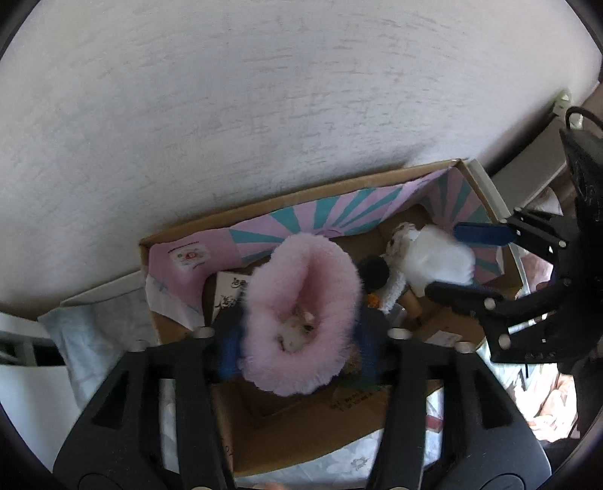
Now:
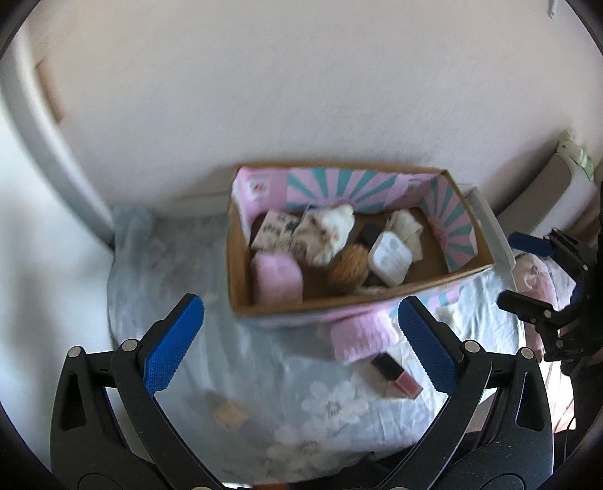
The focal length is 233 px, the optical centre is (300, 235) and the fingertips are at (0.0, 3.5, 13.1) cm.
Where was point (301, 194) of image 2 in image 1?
[260, 244]
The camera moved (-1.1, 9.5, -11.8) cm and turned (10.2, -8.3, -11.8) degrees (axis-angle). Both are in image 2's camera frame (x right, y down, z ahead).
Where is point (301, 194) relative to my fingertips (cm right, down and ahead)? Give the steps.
Match in image 1: (260, 244)
Lens distortion: small
Without the rotation = (260, 244) rotated by (-10.2, 8.3, 11.8) degrees = (288, 281)
Disparity in y = 281 - 194 = 87 px
Pixels from centre = 281 - 235 = 46 px
Depth = (focal length · move down - pixels from centre · move ahead) / disparity = (233 · 9.5 - 46 · (-11.8)) / 87 = (2213.5 - (-542.8)) / 87 = 2756.3 / 87 = 31.7 cm
Right of the camera = (x - centre x) · depth / focal length = (301 - 300) · 31.7 / 233 = 0.1 cm
Down from the camera = (y - centre y) · depth / focal length = (194 - 235) · 31.7 / 233 = -5.6 cm
From the fingertips = (right, down, depth) - fingertips = (0.1, -5.6, 31.7) - (0.0, 3.5, 13.1) = (0.1, -9.1, 18.6) cm
Between the fingers? no
